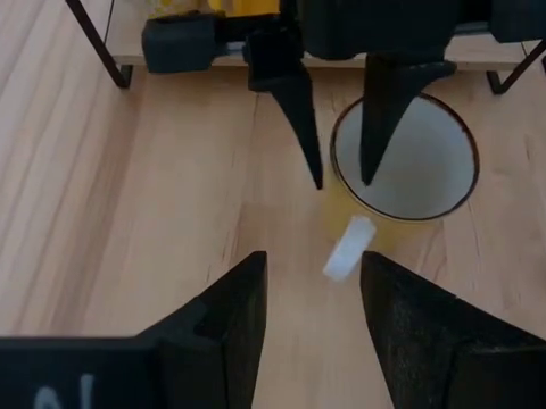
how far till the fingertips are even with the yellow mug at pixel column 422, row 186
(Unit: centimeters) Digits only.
12.1
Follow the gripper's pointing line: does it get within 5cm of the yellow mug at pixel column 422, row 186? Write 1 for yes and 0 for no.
0
